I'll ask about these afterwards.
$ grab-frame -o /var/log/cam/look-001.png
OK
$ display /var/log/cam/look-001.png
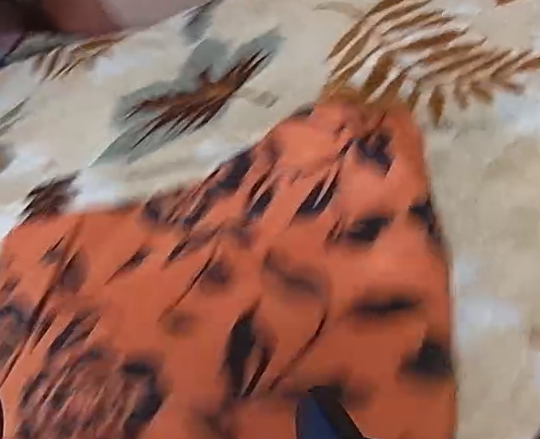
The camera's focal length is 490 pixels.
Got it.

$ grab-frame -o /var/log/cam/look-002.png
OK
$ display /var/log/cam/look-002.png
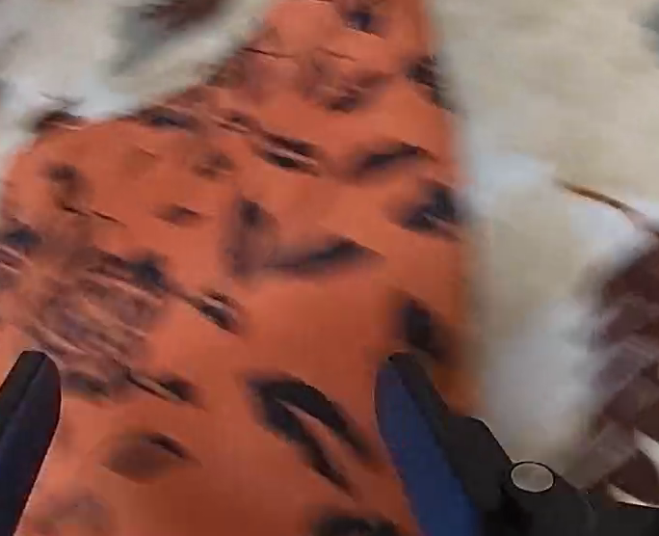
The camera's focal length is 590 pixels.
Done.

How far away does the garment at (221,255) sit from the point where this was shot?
0.214 m
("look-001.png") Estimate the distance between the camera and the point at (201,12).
0.438 m
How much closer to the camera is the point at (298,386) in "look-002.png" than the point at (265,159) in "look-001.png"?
0.066 m
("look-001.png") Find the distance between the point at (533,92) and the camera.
0.253 m
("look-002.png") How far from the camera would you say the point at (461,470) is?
0.090 m
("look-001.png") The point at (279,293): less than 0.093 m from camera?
no
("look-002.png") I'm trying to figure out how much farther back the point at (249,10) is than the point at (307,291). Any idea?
0.153 m
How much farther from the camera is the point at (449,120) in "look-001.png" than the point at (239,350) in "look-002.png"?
0.075 m
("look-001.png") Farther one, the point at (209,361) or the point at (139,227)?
the point at (139,227)
